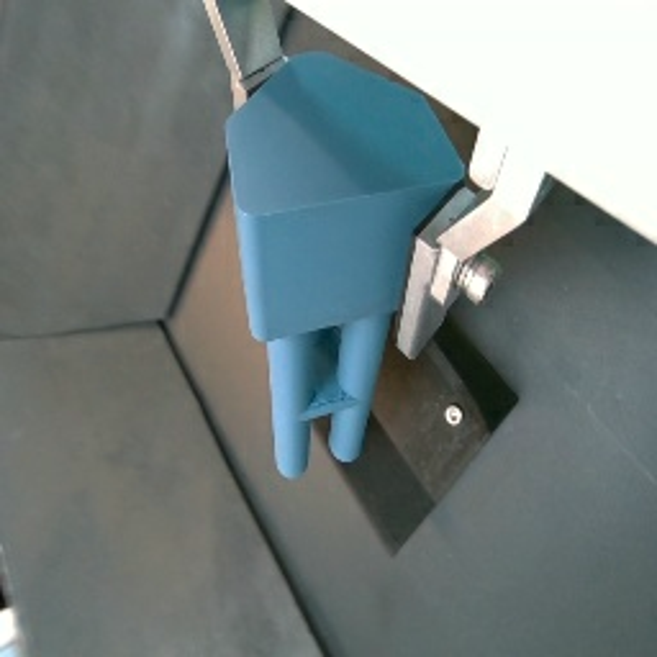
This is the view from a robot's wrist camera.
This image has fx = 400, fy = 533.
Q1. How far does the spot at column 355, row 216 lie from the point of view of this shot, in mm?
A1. 104

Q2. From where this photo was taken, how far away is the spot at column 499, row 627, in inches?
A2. 10.1

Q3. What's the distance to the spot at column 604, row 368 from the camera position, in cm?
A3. 22.0

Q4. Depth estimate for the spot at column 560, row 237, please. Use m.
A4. 0.230

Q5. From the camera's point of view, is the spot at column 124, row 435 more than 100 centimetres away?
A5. nope

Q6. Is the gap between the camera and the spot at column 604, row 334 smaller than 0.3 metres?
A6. yep

